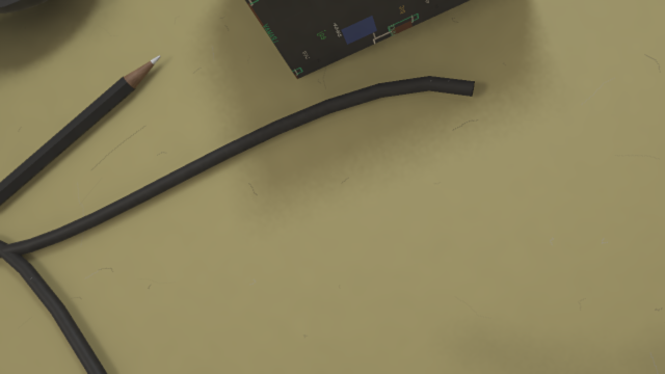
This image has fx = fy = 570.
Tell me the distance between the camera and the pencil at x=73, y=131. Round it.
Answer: Estimated at 11 inches.
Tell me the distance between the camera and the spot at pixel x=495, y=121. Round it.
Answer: Estimated at 9 inches.
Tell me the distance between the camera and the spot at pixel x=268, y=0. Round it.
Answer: Estimated at 8 inches.
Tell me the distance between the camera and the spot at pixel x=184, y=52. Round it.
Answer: Estimated at 11 inches.
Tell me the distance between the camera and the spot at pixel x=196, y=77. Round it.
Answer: Estimated at 11 inches.
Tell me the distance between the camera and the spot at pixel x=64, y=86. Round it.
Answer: Estimated at 11 inches.
